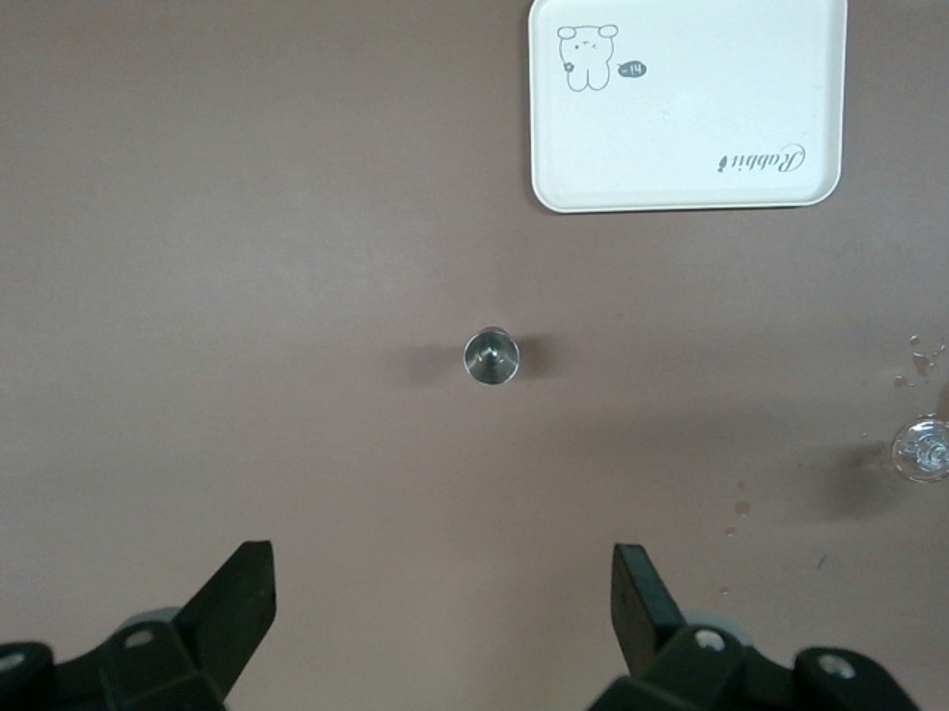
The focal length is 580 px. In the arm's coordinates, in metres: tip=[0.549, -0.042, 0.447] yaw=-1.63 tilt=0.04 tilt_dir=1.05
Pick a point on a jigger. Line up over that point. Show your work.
Jigger: pixel (490, 356)
Where the gripper would land: (485, 389)
Error right in the image ≈ 0.006 m
Error up in the image ≈ 0.036 m
Image right, in the arm's axes = (cos(yaw), sin(yaw)) = (cos(-1.63), sin(-1.63)) = (-0.059, -0.998)
Image up, in the arm's axes = (-sin(yaw), cos(yaw)) = (0.998, -0.059)
Move = error right × image right + error up × image up = 0.006 × (-0.059, -0.998) + 0.036 × (0.998, -0.059) = (0.036, -0.008) m
Goal = tip + move = (0.549, -0.042) + (0.036, -0.008) = (0.585, -0.050) m
Length of the move = √(0.036² + (-0.008)²) = 0.037 m
Lined up to begin with (within 0.02 m)? 0.037 ≥ 0.02, so no
